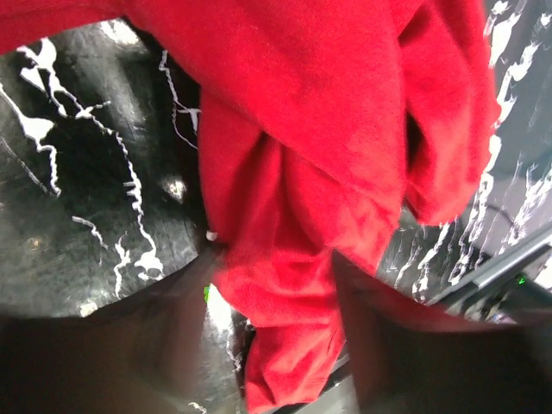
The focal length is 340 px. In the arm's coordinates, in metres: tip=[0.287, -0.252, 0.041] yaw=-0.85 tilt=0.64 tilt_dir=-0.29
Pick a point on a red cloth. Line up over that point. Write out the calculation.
Red cloth: at (313, 84)
Going straight down, the gripper lands at: (272, 253)
Error right in the image ≈ 0.004 m
Error up in the image ≈ 0.075 m
Image right, in the arm's axes = (cos(yaw), sin(yaw)) = (cos(-0.85), sin(-0.85)) = (0.660, -0.751)
Image up, in the arm's axes = (-sin(yaw), cos(yaw)) = (0.751, 0.660)
Move = error right × image right + error up × image up = 0.004 × (0.660, -0.751) + 0.075 × (0.751, 0.660) = (0.059, 0.046) m
New position = tip + move = (0.287, -0.252) + (0.059, 0.046) = (0.346, -0.206) m
Length of the move = √(0.059² + 0.046²) = 0.075 m
Lined up already (within 0.02 m)? 0.075 ≥ 0.02, so no
